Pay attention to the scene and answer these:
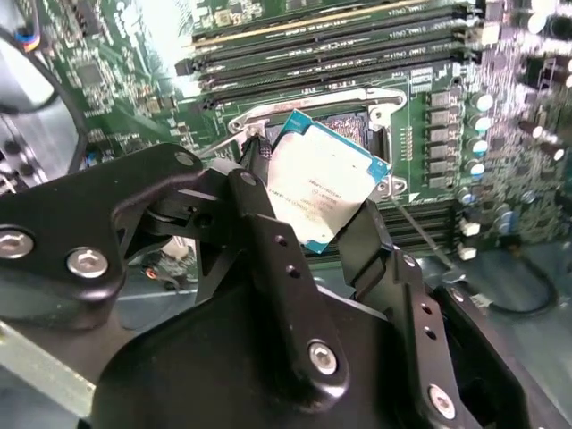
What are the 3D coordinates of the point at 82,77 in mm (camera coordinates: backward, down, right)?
(-200, -77, -115)

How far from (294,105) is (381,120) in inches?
1.97

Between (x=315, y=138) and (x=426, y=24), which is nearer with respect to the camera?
(x=315, y=138)

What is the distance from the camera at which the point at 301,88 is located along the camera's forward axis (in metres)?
0.194

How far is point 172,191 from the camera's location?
0.326 ft

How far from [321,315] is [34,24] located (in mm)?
199

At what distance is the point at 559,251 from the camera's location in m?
0.239

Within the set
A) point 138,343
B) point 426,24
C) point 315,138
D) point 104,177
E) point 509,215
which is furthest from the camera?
point 509,215

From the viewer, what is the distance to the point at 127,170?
0.090 meters

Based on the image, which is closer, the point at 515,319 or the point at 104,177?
the point at 104,177

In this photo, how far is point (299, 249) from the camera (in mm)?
91

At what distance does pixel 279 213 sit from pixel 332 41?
0.097m

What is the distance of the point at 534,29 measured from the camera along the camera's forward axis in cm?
17.1

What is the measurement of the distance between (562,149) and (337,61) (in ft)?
0.454

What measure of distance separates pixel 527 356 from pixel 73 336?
0.705 feet

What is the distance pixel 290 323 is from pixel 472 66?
0.609 feet

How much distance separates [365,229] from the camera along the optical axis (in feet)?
0.477

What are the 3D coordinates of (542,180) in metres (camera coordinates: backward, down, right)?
(-0.223, -0.020, 0.164)

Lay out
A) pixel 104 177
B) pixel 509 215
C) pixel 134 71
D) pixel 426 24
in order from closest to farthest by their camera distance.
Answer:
pixel 104 177, pixel 426 24, pixel 134 71, pixel 509 215

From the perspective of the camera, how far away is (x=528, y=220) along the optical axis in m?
0.239

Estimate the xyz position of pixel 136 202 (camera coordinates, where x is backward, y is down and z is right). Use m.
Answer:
(-0.085, -0.002, -0.036)

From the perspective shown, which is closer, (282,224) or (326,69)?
(282,224)

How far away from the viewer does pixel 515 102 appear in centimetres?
19.7
